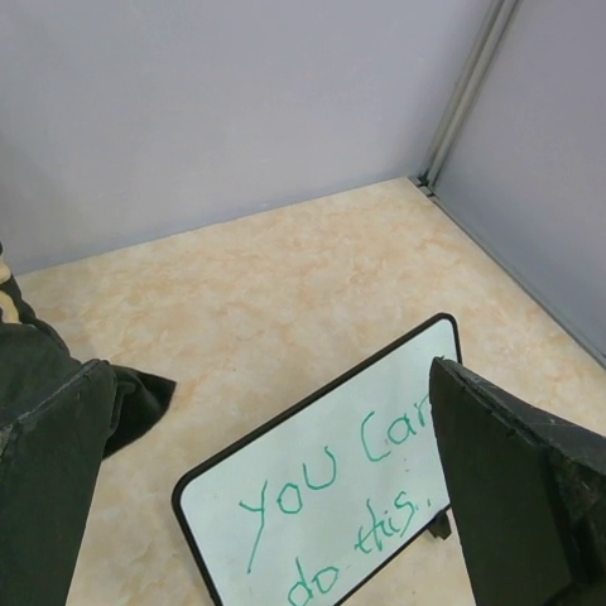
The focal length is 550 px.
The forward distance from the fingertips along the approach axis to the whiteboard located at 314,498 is 85 millimeters.
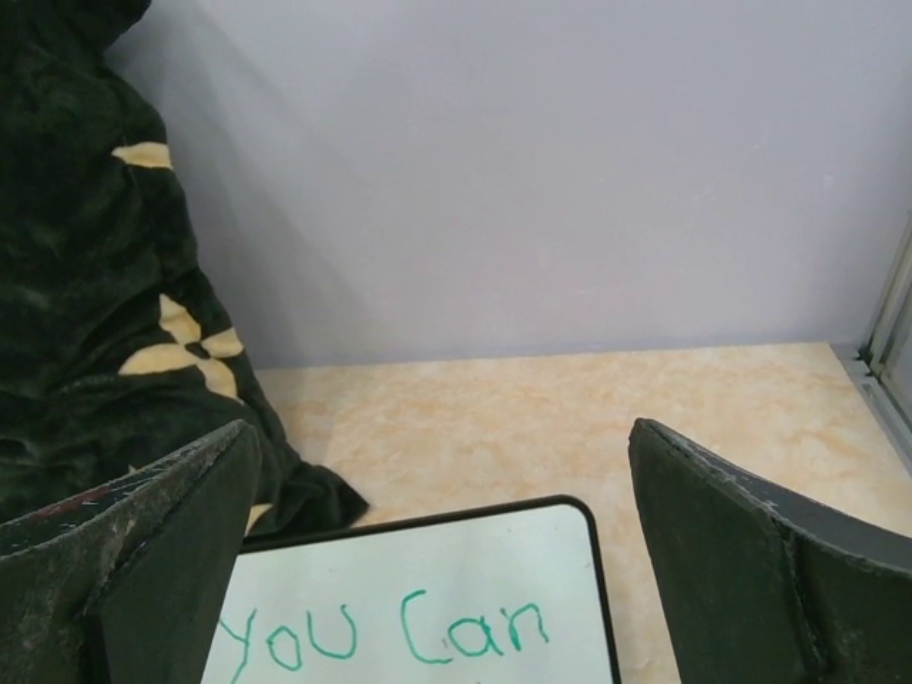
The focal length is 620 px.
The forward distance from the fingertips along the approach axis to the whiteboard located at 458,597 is 52 millimeters.
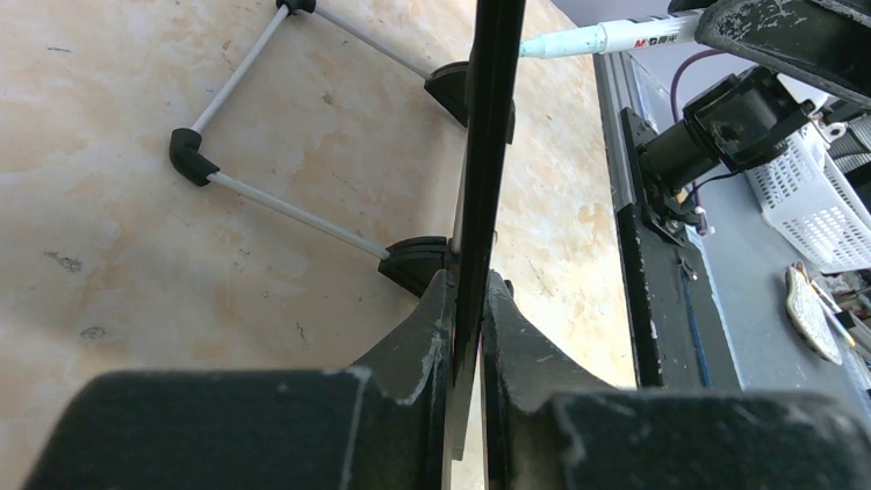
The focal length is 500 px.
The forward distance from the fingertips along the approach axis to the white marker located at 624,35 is 69 millimeters.
